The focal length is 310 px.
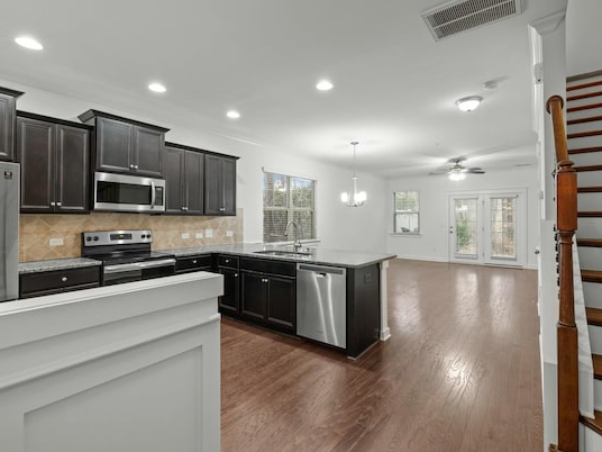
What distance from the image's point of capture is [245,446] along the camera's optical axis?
1.88 m

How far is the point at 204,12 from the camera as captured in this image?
7.35ft

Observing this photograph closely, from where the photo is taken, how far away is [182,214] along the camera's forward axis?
4.42 metres

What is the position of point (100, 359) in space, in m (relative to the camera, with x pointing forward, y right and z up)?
(0.88, -0.55, -0.36)

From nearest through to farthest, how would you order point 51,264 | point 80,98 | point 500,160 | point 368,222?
point 51,264
point 80,98
point 500,160
point 368,222

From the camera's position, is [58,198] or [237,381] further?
[58,198]

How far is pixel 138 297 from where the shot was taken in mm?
948

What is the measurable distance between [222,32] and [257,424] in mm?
2869

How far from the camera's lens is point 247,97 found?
3.76 metres

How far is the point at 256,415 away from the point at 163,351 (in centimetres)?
146

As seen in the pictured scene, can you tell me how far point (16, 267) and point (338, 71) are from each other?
10.9ft

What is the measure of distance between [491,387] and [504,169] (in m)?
7.71

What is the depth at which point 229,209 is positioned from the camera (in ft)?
16.5

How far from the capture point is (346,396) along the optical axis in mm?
2380

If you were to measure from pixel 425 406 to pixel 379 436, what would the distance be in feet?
1.65

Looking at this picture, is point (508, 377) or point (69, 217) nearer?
point (508, 377)

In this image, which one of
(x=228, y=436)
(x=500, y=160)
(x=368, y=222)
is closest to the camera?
(x=228, y=436)

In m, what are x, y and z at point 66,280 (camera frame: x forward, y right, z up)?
(3.05, -2.23, -0.52)

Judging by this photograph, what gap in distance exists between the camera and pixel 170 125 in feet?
15.4

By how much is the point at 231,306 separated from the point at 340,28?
3406mm

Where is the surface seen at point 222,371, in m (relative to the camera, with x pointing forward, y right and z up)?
(2.80, -0.69, -1.29)

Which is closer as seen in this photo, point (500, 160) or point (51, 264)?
point (51, 264)

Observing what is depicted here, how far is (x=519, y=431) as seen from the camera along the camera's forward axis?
6.43 ft
